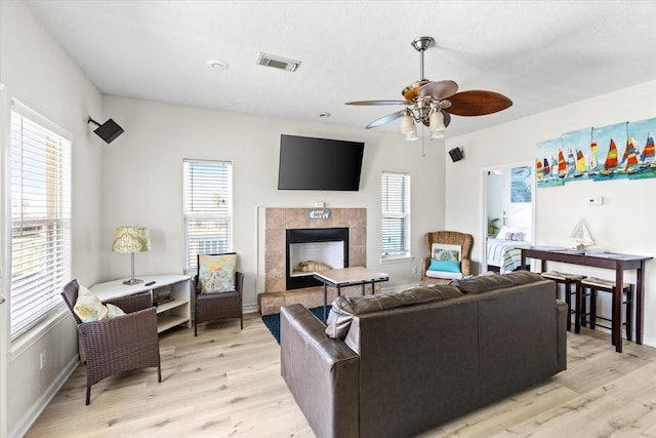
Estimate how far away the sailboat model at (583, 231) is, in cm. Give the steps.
Endpoints: (580, 218), (592, 246)
Actual span ≈ 35.4 cm
Span in pixels = √((592 - 580)² + (246 - 218)²) = 30 px
Focal length ≈ 320 px
Depth = focal length · actual span / span in pixels = 320 · 35.4 / 30 = 377.6 cm
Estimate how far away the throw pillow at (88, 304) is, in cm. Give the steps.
Endpoints: (83, 285), (83, 322)
Actual span ≈ 27.6 cm
Span in pixels = 322 - 285 = 37 px
Depth = focal length · actual span / span in pixels = 320 · 27.6 / 37 = 238.7 cm
